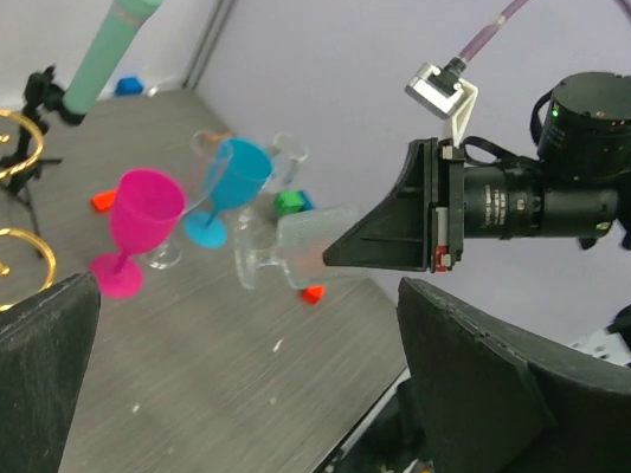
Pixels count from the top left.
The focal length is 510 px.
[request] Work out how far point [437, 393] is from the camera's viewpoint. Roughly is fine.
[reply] It's roughly 5 inches from the lens.
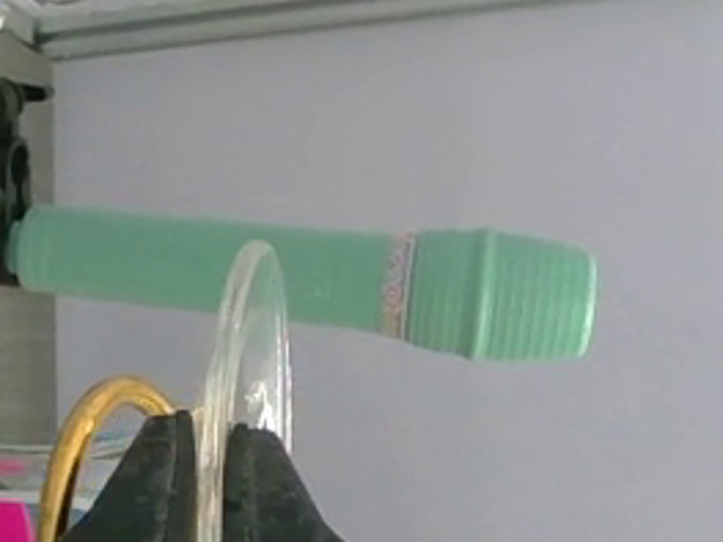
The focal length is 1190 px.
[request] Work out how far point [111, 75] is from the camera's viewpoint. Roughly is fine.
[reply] It's roughly 38 inches from the lens.
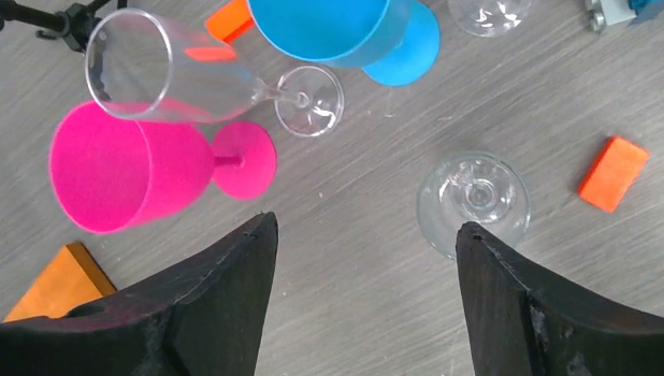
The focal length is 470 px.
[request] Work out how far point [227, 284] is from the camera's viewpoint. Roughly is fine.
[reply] It's roughly 4 inches from the lens.
